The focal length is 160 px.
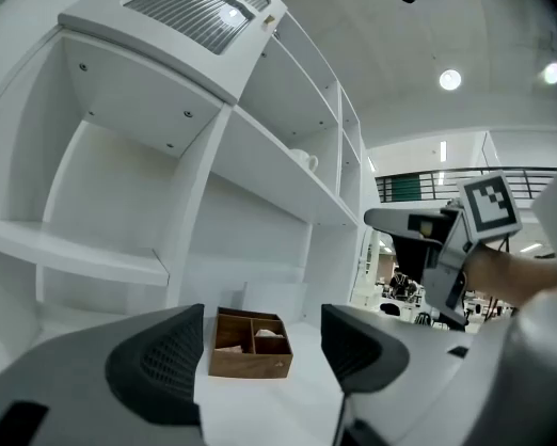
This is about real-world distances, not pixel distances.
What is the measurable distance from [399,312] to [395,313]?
0.130 feet

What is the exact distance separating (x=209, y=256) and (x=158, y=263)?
11.13 inches

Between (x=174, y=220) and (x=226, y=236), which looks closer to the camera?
(x=174, y=220)

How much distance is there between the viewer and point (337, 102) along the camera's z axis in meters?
0.586

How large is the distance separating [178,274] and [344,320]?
0.551ft

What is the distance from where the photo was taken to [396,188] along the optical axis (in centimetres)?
404.8

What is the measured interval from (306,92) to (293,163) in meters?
0.322

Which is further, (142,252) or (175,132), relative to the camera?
(175,132)

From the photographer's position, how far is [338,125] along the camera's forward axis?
0.557 m

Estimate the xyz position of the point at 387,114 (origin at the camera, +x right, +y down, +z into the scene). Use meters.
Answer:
(3.343, -3.245, 3.927)

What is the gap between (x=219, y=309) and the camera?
0.411m

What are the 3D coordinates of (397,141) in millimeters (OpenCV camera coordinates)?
(3433, -2330, 3871)

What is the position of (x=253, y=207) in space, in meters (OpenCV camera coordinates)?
(-0.092, -0.058, 0.589)

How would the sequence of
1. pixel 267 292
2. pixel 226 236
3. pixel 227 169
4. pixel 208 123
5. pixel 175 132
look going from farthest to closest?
pixel 267 292
pixel 226 236
pixel 227 169
pixel 175 132
pixel 208 123

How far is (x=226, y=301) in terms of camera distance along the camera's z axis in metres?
0.504

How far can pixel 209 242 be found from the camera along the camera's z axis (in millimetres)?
462

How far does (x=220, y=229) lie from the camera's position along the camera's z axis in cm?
48.9

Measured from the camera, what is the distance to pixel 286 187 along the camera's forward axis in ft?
1.537

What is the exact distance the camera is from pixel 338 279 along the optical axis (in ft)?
2.301

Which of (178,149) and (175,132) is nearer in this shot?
(175,132)

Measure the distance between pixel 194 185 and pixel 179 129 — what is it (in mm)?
162

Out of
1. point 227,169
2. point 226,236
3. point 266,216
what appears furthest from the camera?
point 266,216

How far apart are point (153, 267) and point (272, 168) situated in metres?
0.316
